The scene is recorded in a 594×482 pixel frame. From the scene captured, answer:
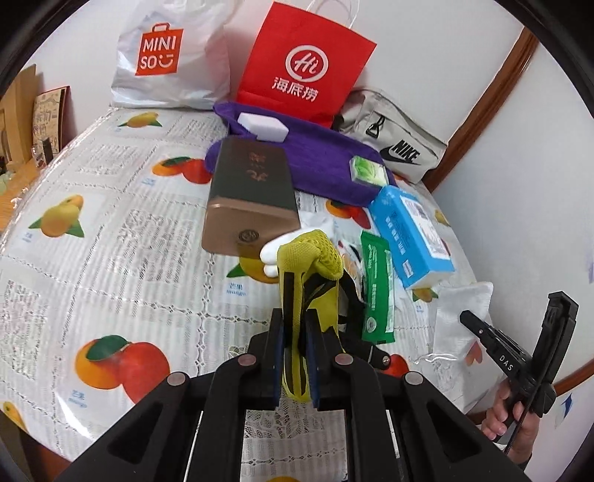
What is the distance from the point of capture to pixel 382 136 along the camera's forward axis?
46.8 centimetres

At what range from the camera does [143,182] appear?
0.217 m

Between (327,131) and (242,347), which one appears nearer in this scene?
(242,347)

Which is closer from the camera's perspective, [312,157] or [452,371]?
[452,371]

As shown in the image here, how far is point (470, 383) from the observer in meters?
0.245

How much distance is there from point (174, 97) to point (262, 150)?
0.265 metres

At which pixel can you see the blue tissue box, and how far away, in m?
(410, 233), 0.282 m

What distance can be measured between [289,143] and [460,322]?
409 mm

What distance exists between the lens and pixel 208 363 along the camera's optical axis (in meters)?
0.153

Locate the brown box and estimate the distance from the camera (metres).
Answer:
(248, 196), 0.181 metres

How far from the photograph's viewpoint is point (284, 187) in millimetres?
206

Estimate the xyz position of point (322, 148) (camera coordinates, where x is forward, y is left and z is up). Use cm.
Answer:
(43.6, -6.1, 22.7)

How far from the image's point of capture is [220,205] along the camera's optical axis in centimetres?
16.6

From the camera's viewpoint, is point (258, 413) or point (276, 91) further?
point (276, 91)

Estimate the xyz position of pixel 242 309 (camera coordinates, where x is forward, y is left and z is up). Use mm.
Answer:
(190, 44, -44)

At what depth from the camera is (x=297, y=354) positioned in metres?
0.110

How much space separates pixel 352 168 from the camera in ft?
1.289

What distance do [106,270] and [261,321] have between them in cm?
14.9

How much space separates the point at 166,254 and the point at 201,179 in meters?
0.117

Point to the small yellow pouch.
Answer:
(307, 274)
